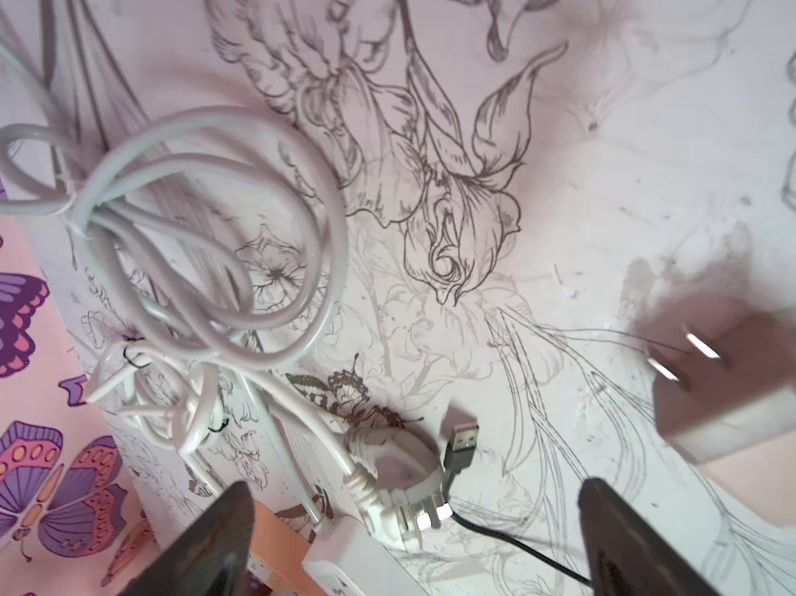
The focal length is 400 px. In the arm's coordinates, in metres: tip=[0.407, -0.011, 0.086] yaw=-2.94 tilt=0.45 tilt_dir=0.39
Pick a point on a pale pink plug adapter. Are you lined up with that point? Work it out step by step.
Pale pink plug adapter: at (768, 416)
Spot straight below the gripper: (503, 318)
Gap right in the picture ≈ 0.077 m
Gap up in the picture ≈ 0.010 m, after correcting for the viewing angle (in raw pixels, the point is below the landing spot)
Picture right, in the arm's axes = (cos(yaw), sin(yaw)) = (cos(-2.94), sin(-2.94)) = (-0.980, -0.200)
Picture up, in the arm's axes = (-sin(yaw), cos(yaw)) = (0.200, -0.980)
Move = gap right × picture right + gap up × picture up = 0.077 × (-0.980, -0.200) + 0.010 × (0.200, -0.980) = (-0.073, -0.025) m
New position = tip + move = (0.407, -0.011) + (-0.073, -0.025) = (0.334, -0.036) m
Length of the move = √((-0.073)² + (-0.025)²) = 0.077 m
Lined up (within 0.02 m)? 0.077 ≥ 0.02, so no
